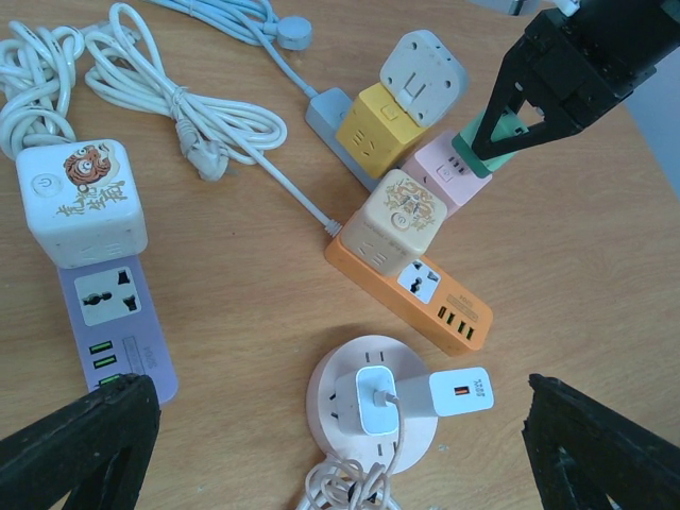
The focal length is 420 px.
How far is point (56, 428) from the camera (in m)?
0.07
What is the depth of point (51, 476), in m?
0.06
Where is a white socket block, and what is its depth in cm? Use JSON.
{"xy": [79, 190], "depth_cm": 23.1}
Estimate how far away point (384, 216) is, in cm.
30.2
